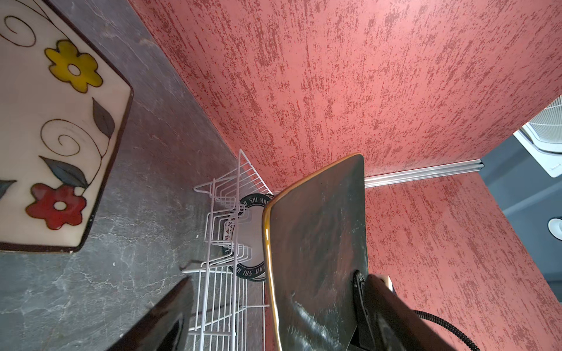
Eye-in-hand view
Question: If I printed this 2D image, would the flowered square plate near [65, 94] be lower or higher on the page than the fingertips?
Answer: higher

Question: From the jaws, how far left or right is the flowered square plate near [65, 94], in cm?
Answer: left: 22.1 centimetres

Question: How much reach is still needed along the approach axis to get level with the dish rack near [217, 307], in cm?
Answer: 20.7 centimetres

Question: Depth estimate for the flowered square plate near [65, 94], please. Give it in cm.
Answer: 20.7 centimetres

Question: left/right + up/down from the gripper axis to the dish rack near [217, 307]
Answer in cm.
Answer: left: 13.2 centimetres / down: 35.4 centimetres

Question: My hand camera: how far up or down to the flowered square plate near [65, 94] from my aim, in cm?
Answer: up: 6.5 centimetres

